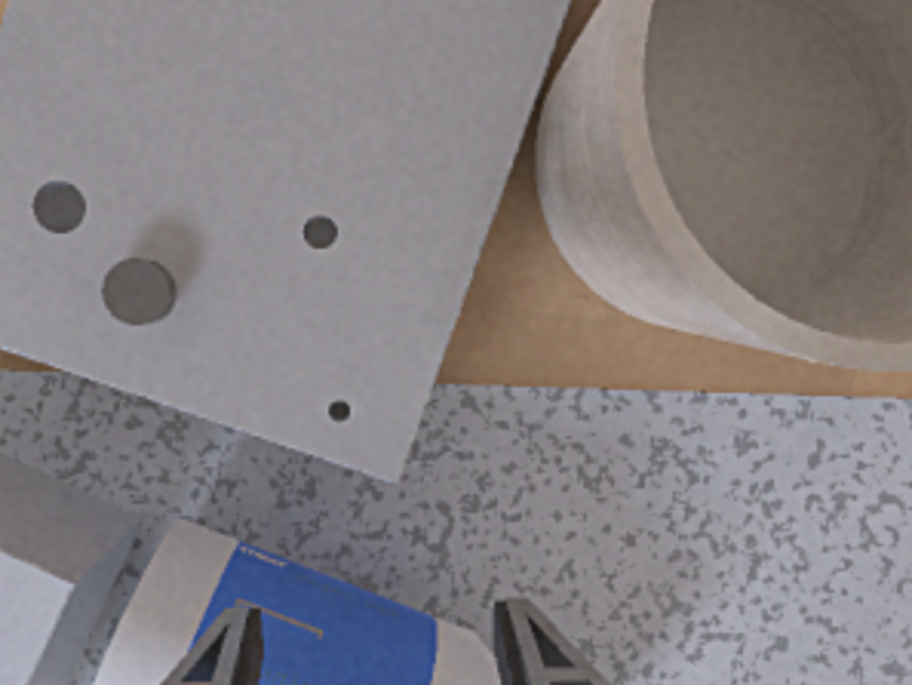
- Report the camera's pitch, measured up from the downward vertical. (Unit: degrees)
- 6°
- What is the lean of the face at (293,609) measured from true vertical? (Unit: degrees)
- 30°
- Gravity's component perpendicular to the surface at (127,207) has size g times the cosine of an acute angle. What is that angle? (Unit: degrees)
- 0°
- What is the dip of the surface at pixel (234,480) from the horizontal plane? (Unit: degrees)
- 0°
